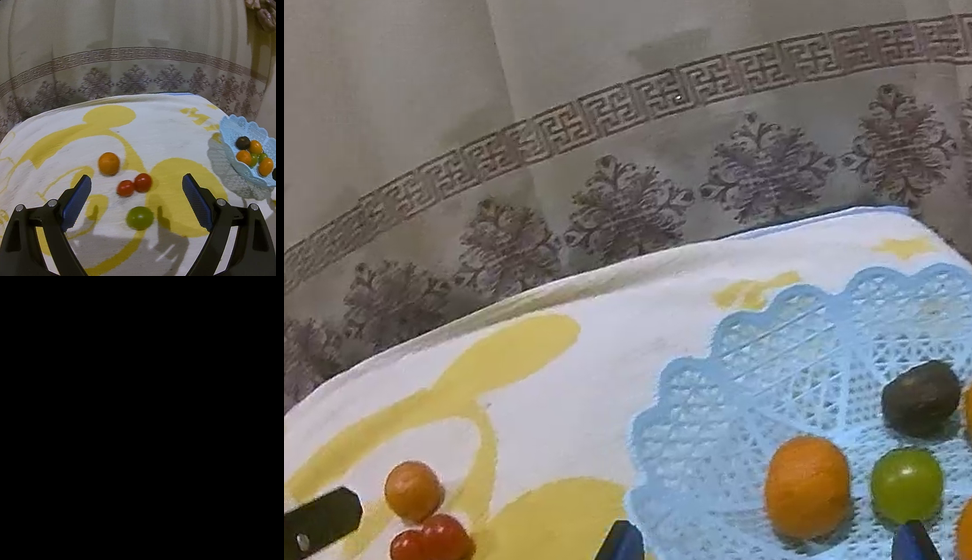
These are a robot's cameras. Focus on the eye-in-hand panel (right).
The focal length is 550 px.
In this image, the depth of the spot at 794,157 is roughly 0.566 metres.
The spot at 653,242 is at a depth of 0.625 metres.
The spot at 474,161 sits 0.607 metres from the camera.
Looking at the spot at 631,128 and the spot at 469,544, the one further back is the spot at 631,128.
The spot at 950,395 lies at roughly 0.203 metres from the camera.
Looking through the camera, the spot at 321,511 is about 0.176 metres away.
